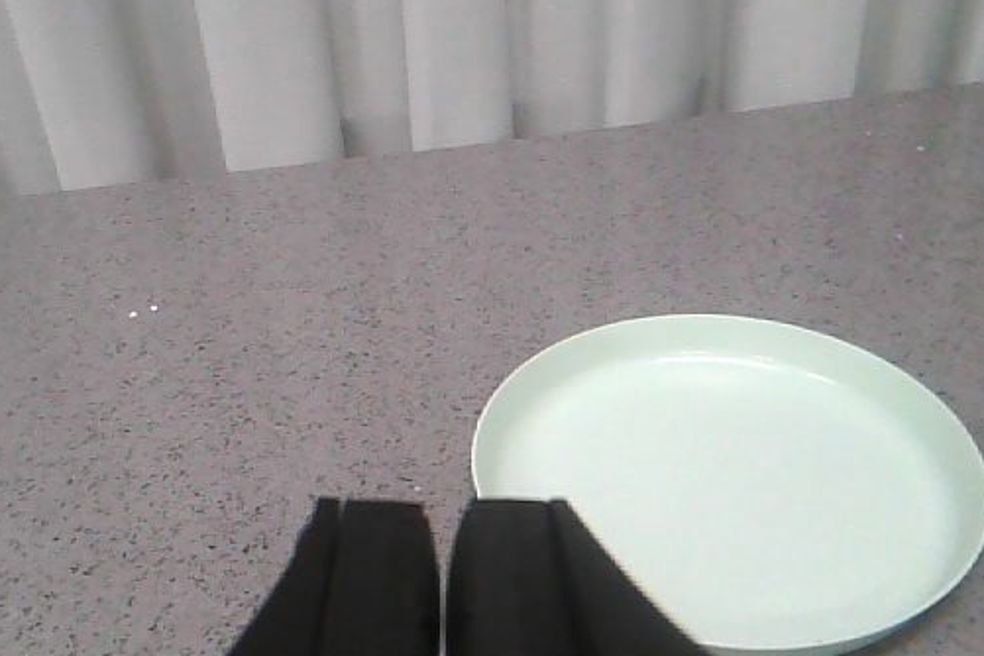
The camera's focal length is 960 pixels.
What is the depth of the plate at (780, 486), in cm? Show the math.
True span ≈ 18.2 cm
Opposite edges: (560, 344), (937, 600)
Span in pixels = √((937 - 560)² + (600 - 344)²) = 456 px
Distance = focal length × true span / span in pixels = 960 × 18.2 / 456 = 38.3 cm
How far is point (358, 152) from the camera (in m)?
0.74
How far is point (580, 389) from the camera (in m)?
0.43
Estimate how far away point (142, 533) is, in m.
0.38
